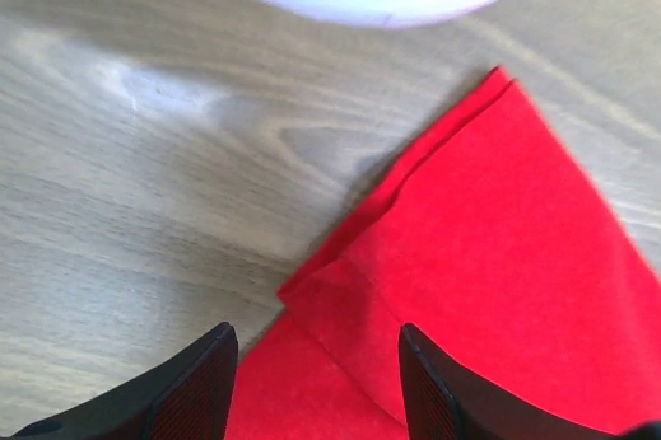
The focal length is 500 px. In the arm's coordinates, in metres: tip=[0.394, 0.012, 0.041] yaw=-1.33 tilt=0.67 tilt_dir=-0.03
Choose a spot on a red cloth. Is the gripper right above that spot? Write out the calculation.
Red cloth: at (487, 243)
Spot straight below the gripper: (301, 307)
Gap right in the picture ≈ 0.068 m
Gap up in the picture ≈ 0.020 m
Picture right, in the arm's axes = (cos(yaw), sin(yaw)) = (cos(-1.33), sin(-1.33)) = (0.238, -0.971)
Picture up, in the arm's axes = (-sin(yaw), cos(yaw)) = (0.971, 0.238)
Move = gap right × picture right + gap up × picture up = 0.068 × (0.238, -0.971) + 0.020 × (0.971, 0.238) = (0.036, -0.061) m
New position = tip + move = (0.394, 0.012) + (0.036, -0.061) = (0.430, -0.049) m
Distance to move = √(0.036² + (-0.061)²) = 0.071 m
Lined up (within 0.02 m)? 0.071 ≥ 0.02, so no
